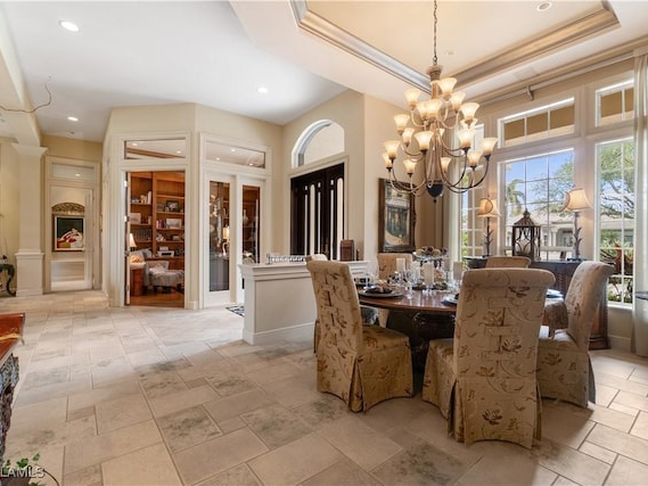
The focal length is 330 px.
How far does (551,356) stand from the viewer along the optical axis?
2285mm

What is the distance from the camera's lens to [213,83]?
474cm

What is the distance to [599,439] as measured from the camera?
188 centimetres

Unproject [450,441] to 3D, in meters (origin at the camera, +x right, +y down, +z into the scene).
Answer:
(0.73, 1.14, 1.88)

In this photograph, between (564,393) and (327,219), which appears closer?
(564,393)

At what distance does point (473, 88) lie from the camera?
14.3 feet

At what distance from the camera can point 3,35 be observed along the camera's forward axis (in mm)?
3422

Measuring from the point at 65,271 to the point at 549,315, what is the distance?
9.28m

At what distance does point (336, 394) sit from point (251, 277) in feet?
5.48

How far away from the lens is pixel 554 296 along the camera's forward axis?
2490mm

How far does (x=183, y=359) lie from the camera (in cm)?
320

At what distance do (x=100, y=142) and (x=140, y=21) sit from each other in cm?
552

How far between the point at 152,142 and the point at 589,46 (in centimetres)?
626

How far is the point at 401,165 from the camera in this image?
16.1 ft

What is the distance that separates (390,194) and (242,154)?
3.00 m

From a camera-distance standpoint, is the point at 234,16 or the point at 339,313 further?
the point at 234,16

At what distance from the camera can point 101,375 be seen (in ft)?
9.28

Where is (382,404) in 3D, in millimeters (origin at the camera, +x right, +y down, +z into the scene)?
(409, 1136, 2299)

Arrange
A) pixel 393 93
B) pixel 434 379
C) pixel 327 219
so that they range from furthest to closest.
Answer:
pixel 327 219 → pixel 393 93 → pixel 434 379

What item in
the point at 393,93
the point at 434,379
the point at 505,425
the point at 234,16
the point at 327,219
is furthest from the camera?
the point at 327,219

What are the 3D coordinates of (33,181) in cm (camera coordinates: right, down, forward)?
(-592, -125, 682)

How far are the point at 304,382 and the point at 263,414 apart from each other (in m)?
0.54

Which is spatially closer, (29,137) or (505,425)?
(505,425)
